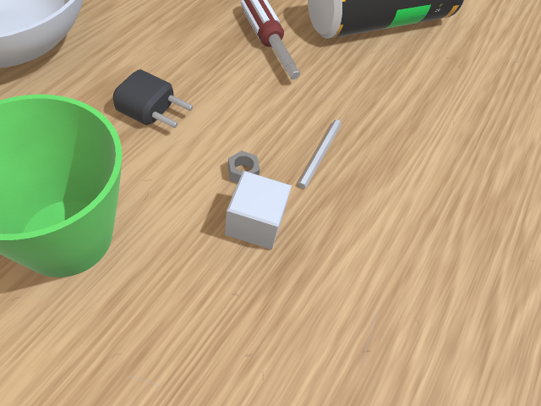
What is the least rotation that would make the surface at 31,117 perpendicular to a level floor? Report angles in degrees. 11
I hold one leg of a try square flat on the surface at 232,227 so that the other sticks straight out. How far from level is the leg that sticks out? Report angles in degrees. 0
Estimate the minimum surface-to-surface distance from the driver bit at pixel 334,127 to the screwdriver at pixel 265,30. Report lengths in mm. 46
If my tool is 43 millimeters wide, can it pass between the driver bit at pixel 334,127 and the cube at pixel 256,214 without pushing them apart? No
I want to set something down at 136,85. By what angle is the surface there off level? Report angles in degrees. 0
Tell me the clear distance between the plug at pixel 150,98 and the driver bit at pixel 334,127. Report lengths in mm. 90
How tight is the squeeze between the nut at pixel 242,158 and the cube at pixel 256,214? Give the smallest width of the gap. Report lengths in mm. 10
